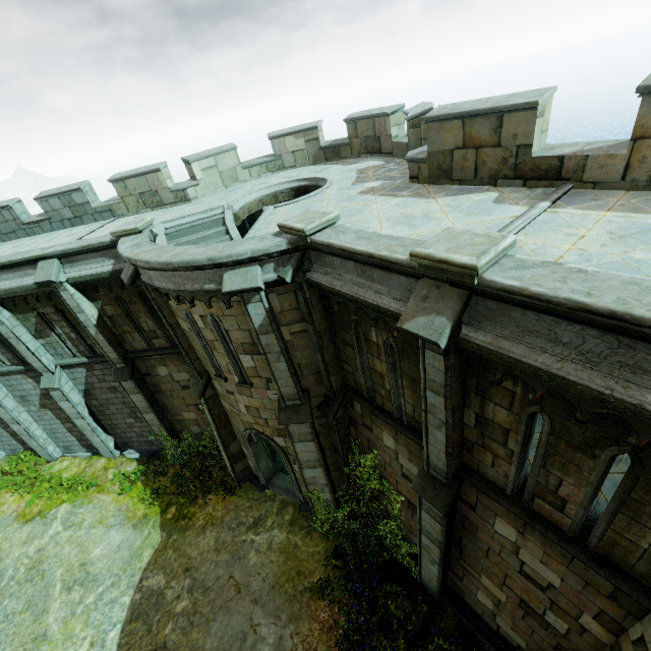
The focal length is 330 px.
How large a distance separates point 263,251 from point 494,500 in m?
6.75

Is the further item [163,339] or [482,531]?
[163,339]

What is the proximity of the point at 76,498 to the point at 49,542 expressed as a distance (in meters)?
1.71

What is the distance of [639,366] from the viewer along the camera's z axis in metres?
3.22

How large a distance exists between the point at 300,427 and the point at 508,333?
6.84 metres

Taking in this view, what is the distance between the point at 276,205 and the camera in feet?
30.8

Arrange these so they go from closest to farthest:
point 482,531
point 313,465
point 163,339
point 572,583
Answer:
point 572,583
point 482,531
point 313,465
point 163,339

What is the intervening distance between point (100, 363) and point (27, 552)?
7.85 m

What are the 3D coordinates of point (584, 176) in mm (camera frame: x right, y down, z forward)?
(4526, -2606, 5691)

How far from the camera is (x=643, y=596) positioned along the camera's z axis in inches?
181

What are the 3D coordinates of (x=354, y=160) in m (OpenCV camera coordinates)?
(1.16, -6.62, 13.03)

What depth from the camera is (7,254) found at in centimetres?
1143

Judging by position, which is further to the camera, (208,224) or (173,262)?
(208,224)

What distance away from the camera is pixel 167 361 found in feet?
43.5

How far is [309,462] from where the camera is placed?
10.2 meters

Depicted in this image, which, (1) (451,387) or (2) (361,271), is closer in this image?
(1) (451,387)

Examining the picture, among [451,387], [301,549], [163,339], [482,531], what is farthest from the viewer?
[163,339]

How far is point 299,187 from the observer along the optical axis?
12.2 m

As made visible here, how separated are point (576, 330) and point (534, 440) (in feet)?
14.7

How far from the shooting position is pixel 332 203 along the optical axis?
851 cm

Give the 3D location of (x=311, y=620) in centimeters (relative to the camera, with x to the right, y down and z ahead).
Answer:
(-41, 886, 976)

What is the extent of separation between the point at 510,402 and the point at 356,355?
12.0 ft

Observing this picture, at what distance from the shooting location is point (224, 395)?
1112cm
